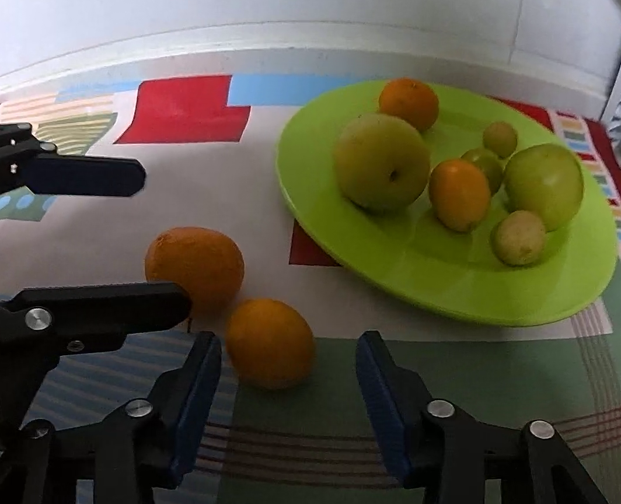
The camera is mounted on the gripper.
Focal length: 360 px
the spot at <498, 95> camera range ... 27.2 cm.
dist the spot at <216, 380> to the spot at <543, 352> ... 14.2 cm.
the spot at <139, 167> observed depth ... 14.5 cm.
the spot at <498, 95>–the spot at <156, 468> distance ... 34.8 cm.
